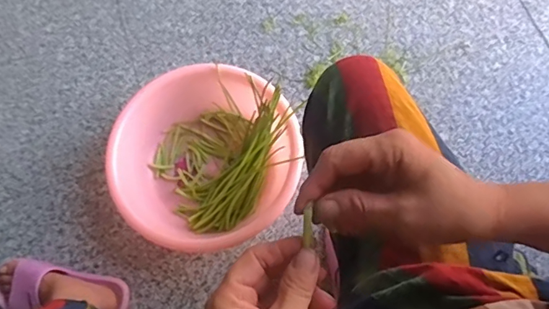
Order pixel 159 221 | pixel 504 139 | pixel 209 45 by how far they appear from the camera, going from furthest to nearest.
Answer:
1. pixel 209 45
2. pixel 504 139
3. pixel 159 221

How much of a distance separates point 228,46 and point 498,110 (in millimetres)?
546

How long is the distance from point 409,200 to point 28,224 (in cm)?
79.3

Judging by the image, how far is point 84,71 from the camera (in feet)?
3.136

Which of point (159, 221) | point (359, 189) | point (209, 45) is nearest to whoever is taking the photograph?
point (359, 189)

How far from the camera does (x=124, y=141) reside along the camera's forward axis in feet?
2.733

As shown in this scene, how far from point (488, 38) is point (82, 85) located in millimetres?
832

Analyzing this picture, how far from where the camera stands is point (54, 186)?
2.888 feet

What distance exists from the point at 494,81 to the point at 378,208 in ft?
2.478

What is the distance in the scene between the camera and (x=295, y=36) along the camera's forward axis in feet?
3.164

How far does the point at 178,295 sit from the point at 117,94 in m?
0.416

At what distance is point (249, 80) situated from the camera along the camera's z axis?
0.819m

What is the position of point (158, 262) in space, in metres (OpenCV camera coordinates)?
(-0.204, 0.191, 0.823)

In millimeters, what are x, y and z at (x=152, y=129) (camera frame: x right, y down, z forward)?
(-228, -47, 870)

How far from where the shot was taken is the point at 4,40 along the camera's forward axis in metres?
0.994

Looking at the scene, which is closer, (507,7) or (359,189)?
(359,189)

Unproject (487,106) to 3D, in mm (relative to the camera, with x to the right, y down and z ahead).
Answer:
(410, -93, 899)

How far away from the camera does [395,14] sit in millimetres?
972

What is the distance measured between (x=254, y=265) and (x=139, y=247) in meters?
0.590

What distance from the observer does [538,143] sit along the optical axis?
34.19 inches

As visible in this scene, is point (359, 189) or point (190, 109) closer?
point (359, 189)

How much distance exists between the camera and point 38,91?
3.115ft
